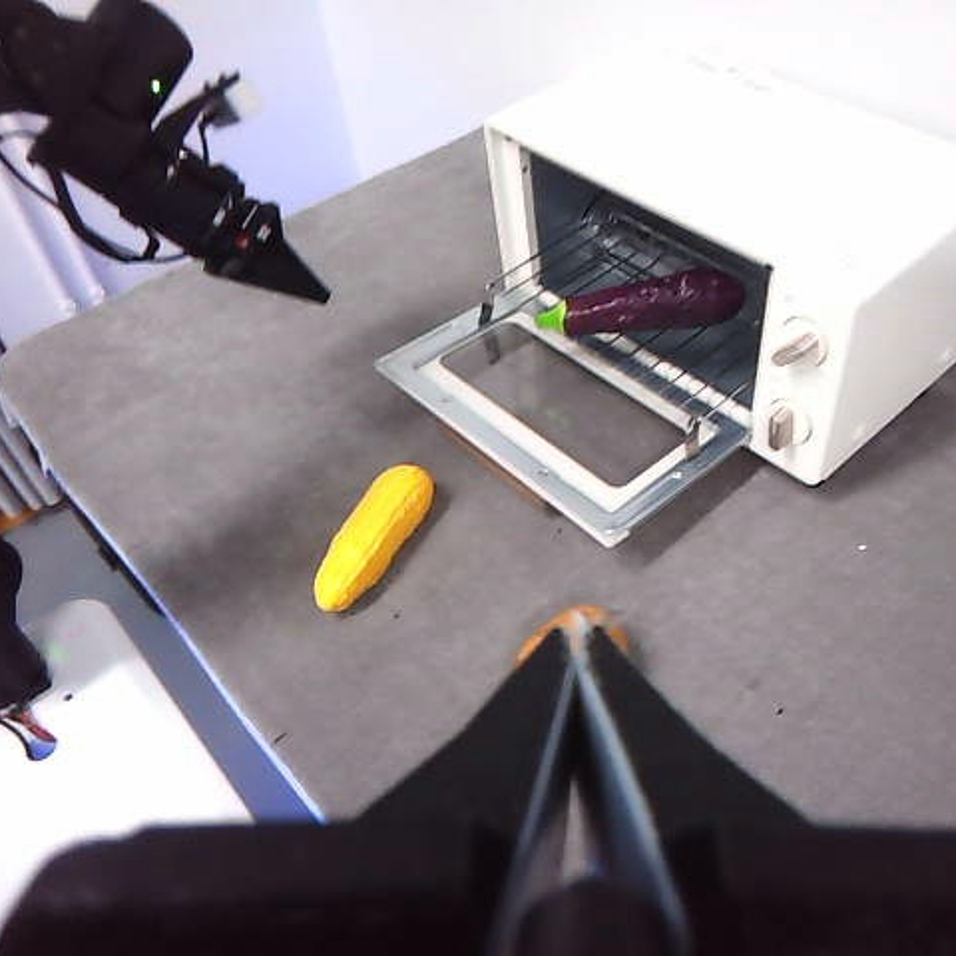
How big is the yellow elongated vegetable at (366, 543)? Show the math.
True size ~ 13.1 cm
Edge pixels: (321, 608), (420, 468)
Size in the image = sqrt((420 - 321)**2 + (608 - 468)**2) = 171 px
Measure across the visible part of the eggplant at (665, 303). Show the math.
True size ~ 16.1 cm
Edge pixels: (543, 328), (741, 288)
Size in the image = sqrt((741 - 543)**2 + (328 - 288)**2) = 202 px
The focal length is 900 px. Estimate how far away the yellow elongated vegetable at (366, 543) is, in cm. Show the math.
Depth = focal length * true size / size in the image = 900 * 13.1 / 171 = 68.9 cm
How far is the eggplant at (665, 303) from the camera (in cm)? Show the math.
Depth = focal length * true size / size in the image = 900 * 16.1 / 202 = 71.7 cm
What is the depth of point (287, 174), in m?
1.663
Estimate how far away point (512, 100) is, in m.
1.270
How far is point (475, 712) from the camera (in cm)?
60.3
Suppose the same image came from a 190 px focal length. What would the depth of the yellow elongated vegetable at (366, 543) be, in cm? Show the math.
Depth = focal length * true size / size in the image = 190 * 13.1 / 171 = 14.6 cm
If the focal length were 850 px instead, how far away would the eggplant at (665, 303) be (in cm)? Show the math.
Depth = focal length * true size / size in the image = 850 * 16.1 / 202 = 67.7 cm
